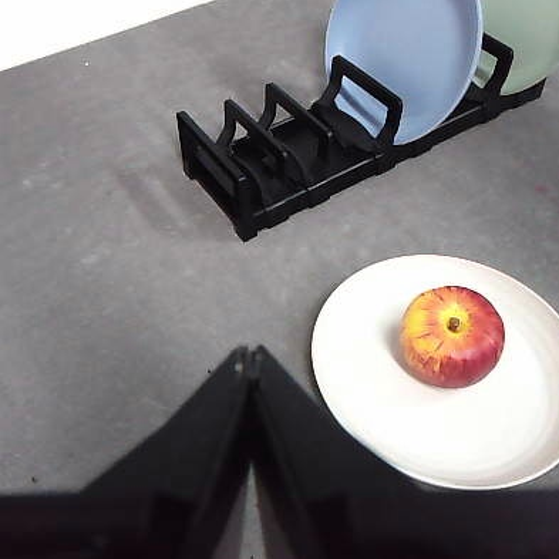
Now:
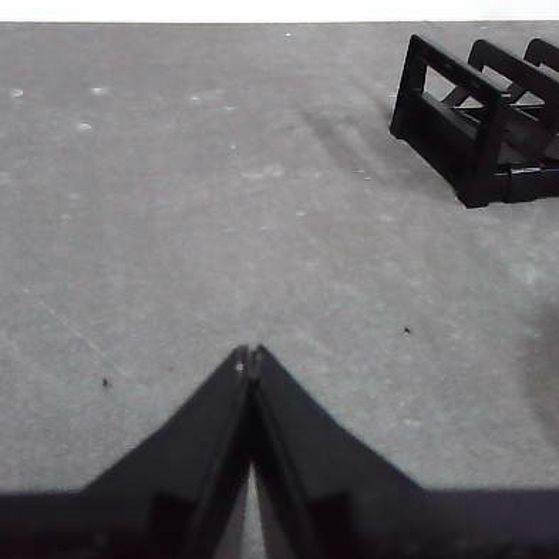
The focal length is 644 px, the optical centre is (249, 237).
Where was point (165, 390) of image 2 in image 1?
[71, 471]
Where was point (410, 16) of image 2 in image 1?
[188, 2]
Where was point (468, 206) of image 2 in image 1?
[244, 241]
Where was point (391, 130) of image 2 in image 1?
[185, 171]
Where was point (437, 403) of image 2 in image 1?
hidden
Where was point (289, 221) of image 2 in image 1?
[123, 299]
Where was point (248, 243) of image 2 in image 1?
[98, 331]
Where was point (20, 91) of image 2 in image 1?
out of view
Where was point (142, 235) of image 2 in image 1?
[24, 349]
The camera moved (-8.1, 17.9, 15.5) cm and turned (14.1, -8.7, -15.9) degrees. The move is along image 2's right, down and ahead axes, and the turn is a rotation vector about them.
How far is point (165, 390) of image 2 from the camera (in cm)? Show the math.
In image 1: (71, 471)
Lens distortion: small
Corrected for the turn = (71, 471) rotated by (-14.1, 8.7, 15.9) degrees = (73, 604)
Shift in y = 604 − 390 = 214 px
Pixels from centre = 604 − 237 = 367 px
Depth = (focal length × move down − pixels from centre × move ahead) / shift = (644 × 17.9 − 367 × 15.5) / 214 = (11527.6 − 5688.5) / 214 = 5839.1 / 214 = 27.3 cm
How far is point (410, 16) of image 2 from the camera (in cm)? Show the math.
In image 1: (188, 2)
Lens distortion: small
Corrected for the turn = (188, 2) rotated by (-14.1, 8.7, 15.9) degrees = (328, 174)
Shift in y = 174 − 16 = 158 px
Pixels from centre = 174 − 237 = -63 px
Depth = (focal length × move down − pixels from centre × move ahead) / shift = (644 × 17.9 − (-63) × 15.5) / 158 = (11527.6 − (-976.5)) / 158 = 12504.1 / 158 = 79.1 cm
